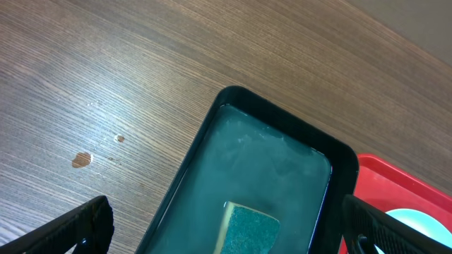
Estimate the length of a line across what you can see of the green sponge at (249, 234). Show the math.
Physical size ≈ 5.7 cm
Opposite edges: (220, 227), (274, 241)
Size in the image = √((274 - 220)² + (241 - 227)²) = 56 px
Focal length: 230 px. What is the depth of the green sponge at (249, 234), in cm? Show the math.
Depth = focal length × physical size / size in the image = 230 × 5.7 / 56 = 23.4 cm
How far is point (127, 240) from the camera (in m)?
0.228
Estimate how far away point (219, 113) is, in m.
0.283
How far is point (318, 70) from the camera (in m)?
0.340
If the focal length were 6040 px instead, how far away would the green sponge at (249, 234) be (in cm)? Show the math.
Depth = focal length × physical size / size in the image = 6040 × 5.7 / 56 = 614.8 cm
